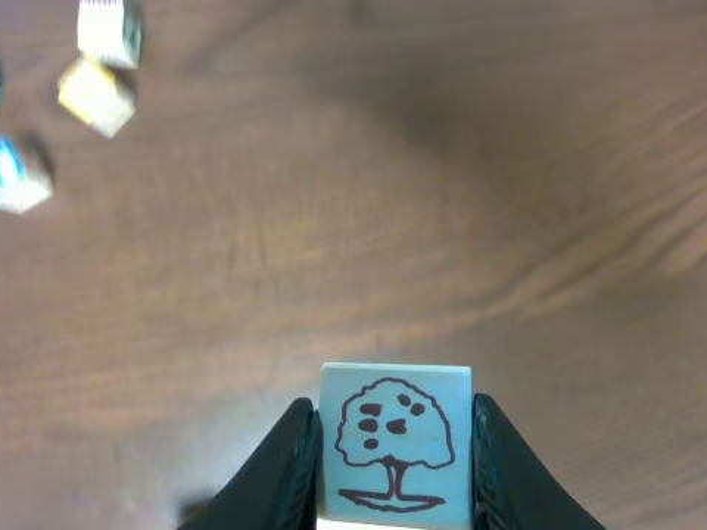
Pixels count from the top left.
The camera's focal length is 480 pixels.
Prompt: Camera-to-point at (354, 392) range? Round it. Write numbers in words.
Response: four inches

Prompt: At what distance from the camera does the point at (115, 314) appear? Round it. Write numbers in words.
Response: fourteen inches

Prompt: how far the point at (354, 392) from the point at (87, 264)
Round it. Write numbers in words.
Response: thirteen inches

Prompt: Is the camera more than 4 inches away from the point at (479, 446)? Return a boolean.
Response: false

